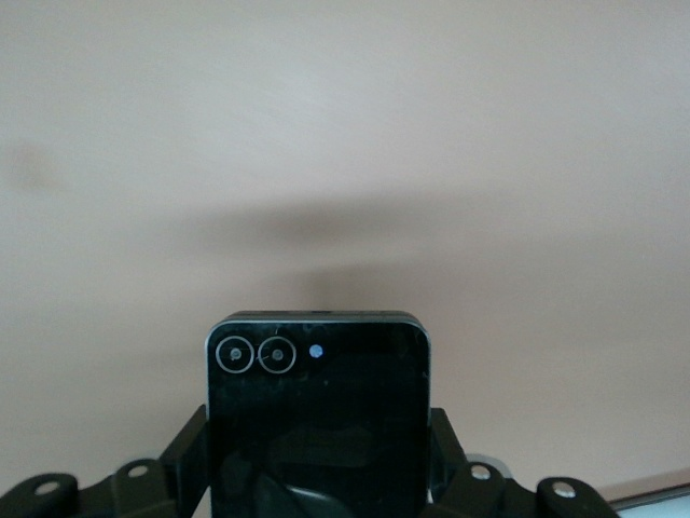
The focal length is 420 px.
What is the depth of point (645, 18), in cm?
27.9
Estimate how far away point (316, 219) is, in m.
0.29
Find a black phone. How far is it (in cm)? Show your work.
Position in the image: (317, 407)
Endpoints: (208, 414), (429, 414)
Apparent span = 429 - 208 = 221 px
Physical span: about 7.1 cm
Distance = focal length * physical span / apparent span = 420 * 7.1 / 221 = 13.5 cm
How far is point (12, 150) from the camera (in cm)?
26.2
